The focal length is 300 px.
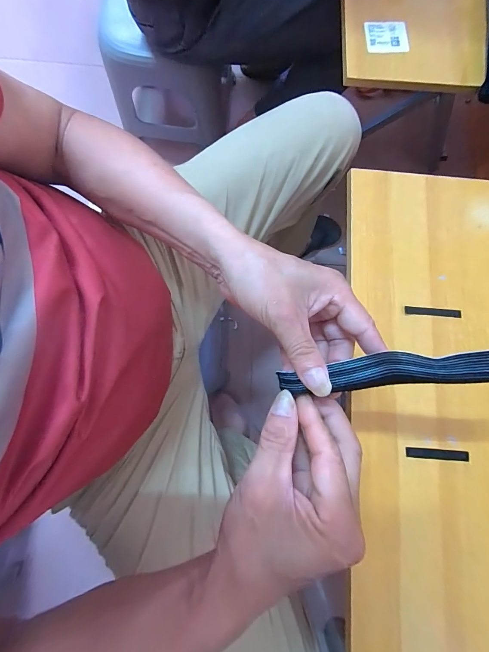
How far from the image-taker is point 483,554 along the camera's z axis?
0.364 meters

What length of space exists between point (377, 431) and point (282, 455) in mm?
191

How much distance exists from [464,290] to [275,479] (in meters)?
0.329

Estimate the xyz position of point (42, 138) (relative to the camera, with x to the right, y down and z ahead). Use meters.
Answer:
(-0.174, -0.165, 0.232)

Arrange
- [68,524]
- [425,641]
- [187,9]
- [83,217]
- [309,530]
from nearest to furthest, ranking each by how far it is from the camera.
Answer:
[309,530] < [83,217] < [425,641] < [187,9] < [68,524]

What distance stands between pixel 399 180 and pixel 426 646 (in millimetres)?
488

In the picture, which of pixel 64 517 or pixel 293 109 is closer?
pixel 293 109

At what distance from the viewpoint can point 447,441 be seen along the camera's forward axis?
361 millimetres

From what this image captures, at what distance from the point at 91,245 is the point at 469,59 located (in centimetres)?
72.4

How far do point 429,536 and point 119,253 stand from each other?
1.420 feet

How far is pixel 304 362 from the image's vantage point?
0.716 ft

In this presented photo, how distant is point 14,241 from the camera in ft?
0.651

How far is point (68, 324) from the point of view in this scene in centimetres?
22.7

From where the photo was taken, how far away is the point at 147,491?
0.403 m

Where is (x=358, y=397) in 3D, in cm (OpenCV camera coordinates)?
(12.7, 7.1, 35.2)

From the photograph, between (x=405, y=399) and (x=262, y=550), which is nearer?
(x=262, y=550)

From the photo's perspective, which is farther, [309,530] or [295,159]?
[295,159]

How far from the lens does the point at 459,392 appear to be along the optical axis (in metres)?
0.361

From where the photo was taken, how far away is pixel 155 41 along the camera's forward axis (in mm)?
465

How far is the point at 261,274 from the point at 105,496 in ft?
1.101

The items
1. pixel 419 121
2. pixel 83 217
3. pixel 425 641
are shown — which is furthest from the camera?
pixel 419 121

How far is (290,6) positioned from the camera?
405 millimetres

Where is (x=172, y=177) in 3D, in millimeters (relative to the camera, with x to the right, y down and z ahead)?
(-65, -140, 253)
